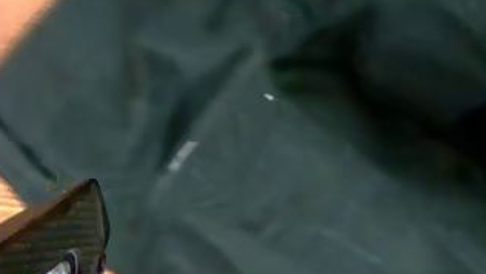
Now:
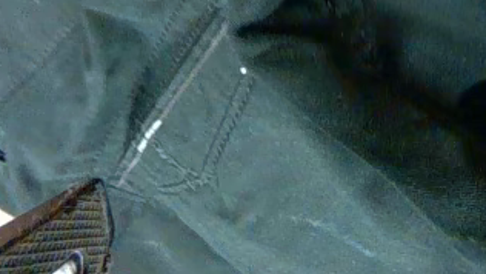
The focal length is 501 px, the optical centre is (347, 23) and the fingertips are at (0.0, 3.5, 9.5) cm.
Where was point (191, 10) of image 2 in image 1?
[230, 48]
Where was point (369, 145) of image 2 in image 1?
[376, 158]
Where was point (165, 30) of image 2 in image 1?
[205, 65]
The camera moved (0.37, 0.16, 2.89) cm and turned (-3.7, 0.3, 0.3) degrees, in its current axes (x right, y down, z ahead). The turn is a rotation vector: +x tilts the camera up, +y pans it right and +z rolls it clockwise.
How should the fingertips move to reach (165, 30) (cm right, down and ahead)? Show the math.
Same point in image 1: (205, 65)
Lens distortion: small
Corrected for the turn = (205, 65) rotated by (3.7, -0.3, -0.3) degrees = (203, 33)
Disparity in x = 203 - 165 = 38 px
Pixels from centre = 203 - 347 = -144 px
Depth = (focal length × move right - pixels from centre × move ahead) / disparity = (501 × 0.37 - (-144) × 2.89) / 38 = (185.37 - (-416.16)) / 38 = 601.53 / 38 = 15.8 cm
Right of the camera = (x - centre x) × depth / focal length = (165 - 347) × 15.8 / 501 = -5.7 cm
Down from the camera = (y - centre y) × depth / focal length = (30 - 23) × 15.8 / 501 = 0.2 cm
Offset = (right, down, depth) - fingertips = (-5.7, 0.2, 15.8) - (0.0, 3.5, 9.5) = (-5.7, -3.3, 6.3) cm
Would closing now pinch that exact spot? no
